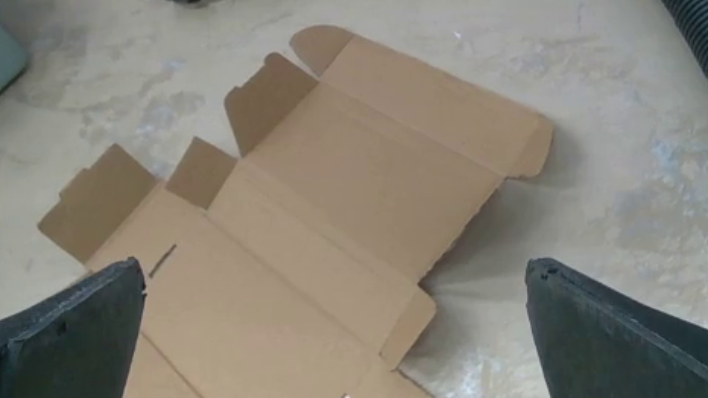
[request] how far left or right do the fingers have to go to be in line with the cardboard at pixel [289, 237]
A. 36 mm to the left
B. 36 mm to the right
[reply] A. 36 mm to the left
[request] What is the distance between the camera and the cardboard?
A. 466 mm
B. 227 mm
C. 111 mm
[reply] A. 466 mm
